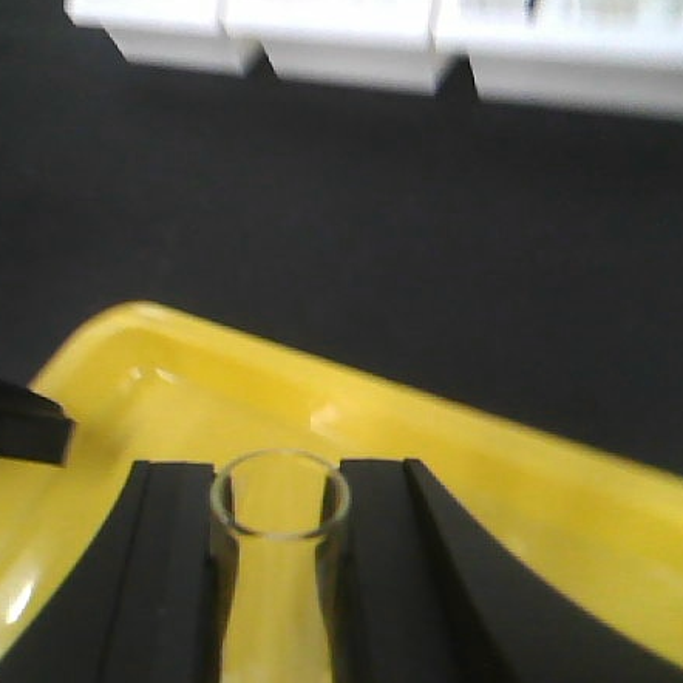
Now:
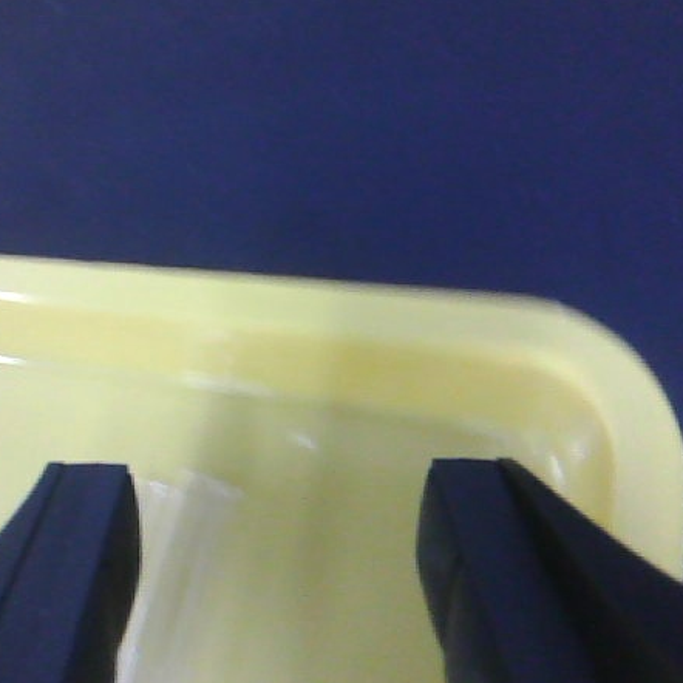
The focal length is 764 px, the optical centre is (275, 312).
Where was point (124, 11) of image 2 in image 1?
[432, 214]
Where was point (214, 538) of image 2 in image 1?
hidden
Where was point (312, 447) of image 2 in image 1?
hidden
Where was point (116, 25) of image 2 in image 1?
[424, 222]
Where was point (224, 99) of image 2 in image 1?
[501, 299]
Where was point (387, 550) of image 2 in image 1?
hidden
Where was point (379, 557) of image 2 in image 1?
hidden
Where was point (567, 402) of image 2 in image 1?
out of view
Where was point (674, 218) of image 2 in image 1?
out of view
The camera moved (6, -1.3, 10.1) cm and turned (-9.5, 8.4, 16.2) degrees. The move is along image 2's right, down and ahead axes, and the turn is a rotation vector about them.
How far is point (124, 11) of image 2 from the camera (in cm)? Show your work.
In image 1: (432, 214)
Lens distortion: small
With the camera's turn undone = (432, 214) rotated by (9.5, -8.4, -16.2) degrees = (271, 60)
Disparity in x = 271 − 124 = 147 px
Pixels from centre = 271 − 275 = -4 px
Depth = (focal length × move right − pixels from centre × move ahead) / disparity = (764 × 6 − (-4) × 10.1) / 147 = (4584 − (-40.4)) / 147 = 4624.4 / 147 = 31.5 cm
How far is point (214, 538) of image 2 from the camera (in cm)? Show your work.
In image 1: hidden, so can't triangulate
Depth by eye ≈ 21.7 cm
